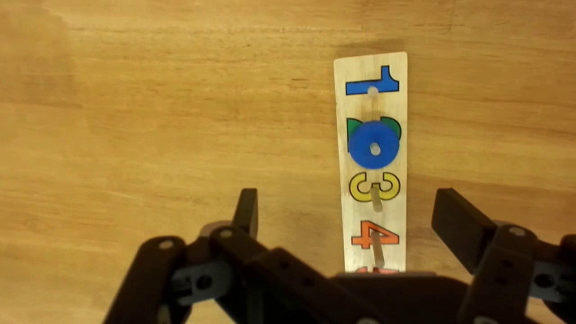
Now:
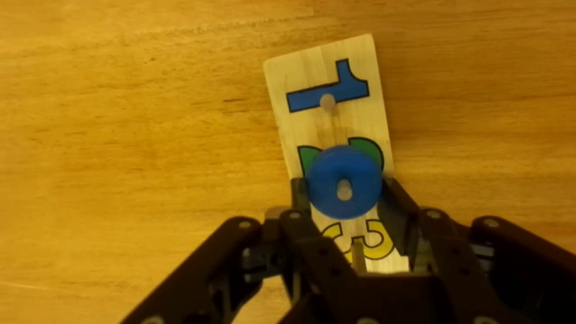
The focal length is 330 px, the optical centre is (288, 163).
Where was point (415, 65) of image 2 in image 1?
[422, 70]
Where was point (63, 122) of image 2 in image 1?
[177, 81]
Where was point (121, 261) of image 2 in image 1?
[200, 184]
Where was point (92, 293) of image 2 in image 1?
[174, 205]
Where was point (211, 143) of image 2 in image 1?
[278, 107]
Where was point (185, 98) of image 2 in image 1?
[266, 74]
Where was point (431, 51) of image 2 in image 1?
[433, 63]
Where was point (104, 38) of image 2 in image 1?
[217, 27]
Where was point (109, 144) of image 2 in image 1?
[207, 100]
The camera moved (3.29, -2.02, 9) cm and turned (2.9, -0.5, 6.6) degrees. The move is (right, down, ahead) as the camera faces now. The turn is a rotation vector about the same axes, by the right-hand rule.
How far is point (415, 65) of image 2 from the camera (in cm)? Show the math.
Same point in image 1: (422, 70)
Lens distortion: small
With the camera's turn undone = (422, 70) rotated by (-2.9, 0.5, -6.6) degrees = (413, 73)
Parallax in y = 73 - 65 = 8 px, too small to triangulate
Depth by eye ~ 16.2 cm
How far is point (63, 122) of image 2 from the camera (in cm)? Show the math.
Same point in image 1: (177, 81)
Lens distortion: small
With the camera's turn undone = (177, 81) rotated by (-2.9, 0.5, -6.6) degrees = (174, 112)
Parallax in x = 174 - 63 = 111 px
Pixels from centre = 174 - 288 = -114 px
Depth = (focal length * move right - pixels from centre * move ahead) / parallax = (330 * 3.29 - (-114) * 9) / 111 = (1085.7 - (-1026)) / 111 = 2111.7 / 111 = 19.0 cm
